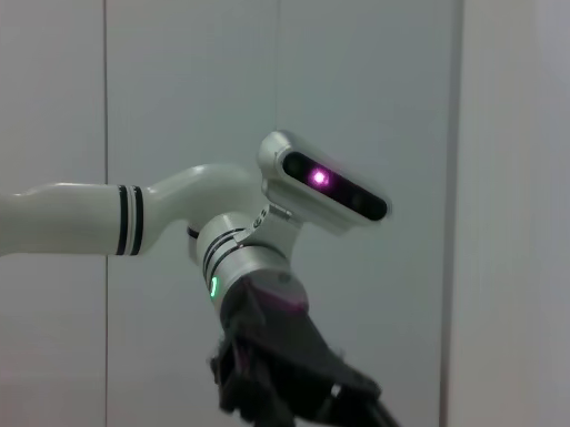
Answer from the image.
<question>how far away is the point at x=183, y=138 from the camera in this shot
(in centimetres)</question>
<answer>127.5 cm</answer>
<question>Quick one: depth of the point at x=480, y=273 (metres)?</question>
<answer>1.134 m</answer>
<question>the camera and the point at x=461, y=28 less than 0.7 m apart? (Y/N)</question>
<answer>N</answer>
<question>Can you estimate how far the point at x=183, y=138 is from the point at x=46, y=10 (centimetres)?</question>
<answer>33.8 cm</answer>
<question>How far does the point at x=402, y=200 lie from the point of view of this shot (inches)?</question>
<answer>50.2 in</answer>
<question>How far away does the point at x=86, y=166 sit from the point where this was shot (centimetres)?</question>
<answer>128.1 cm</answer>
